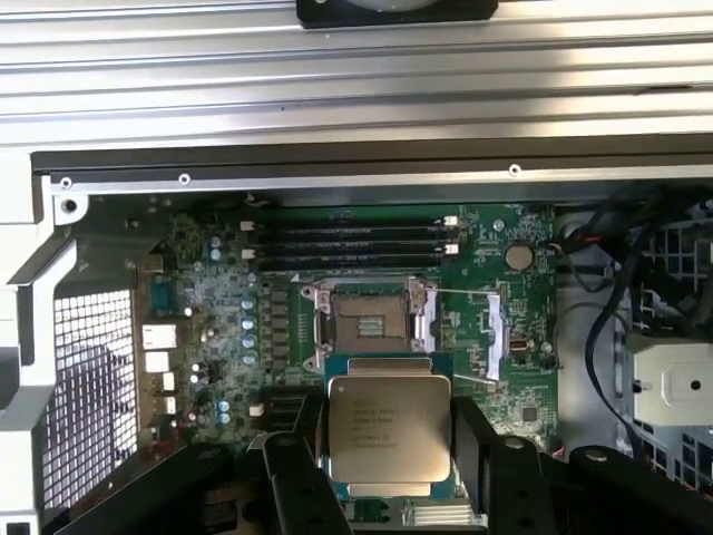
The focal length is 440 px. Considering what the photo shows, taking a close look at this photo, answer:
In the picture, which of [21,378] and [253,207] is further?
[253,207]

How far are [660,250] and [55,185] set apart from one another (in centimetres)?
36.6

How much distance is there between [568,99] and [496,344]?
0.707ft

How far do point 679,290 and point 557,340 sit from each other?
0.306ft

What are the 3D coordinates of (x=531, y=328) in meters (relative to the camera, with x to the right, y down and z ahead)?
(0.135, 0.043, 0.336)

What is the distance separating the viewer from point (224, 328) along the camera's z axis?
1.102 feet

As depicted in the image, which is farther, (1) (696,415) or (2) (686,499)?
(1) (696,415)

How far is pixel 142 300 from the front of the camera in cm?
31.1

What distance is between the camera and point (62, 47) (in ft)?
1.17

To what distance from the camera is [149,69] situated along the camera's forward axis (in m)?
0.35

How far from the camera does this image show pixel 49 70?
1.164 ft

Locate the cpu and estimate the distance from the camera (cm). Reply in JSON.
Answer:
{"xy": [389, 428], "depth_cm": 13.6}

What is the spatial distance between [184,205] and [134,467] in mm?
180

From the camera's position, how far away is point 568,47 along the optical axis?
35.2 cm

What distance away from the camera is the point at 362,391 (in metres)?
0.14

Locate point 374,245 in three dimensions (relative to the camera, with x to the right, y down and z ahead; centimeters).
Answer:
(1.4, -2.0, 33.3)

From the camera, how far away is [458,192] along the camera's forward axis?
0.929ft

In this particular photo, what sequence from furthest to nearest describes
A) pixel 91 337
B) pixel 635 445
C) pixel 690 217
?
pixel 635 445, pixel 690 217, pixel 91 337
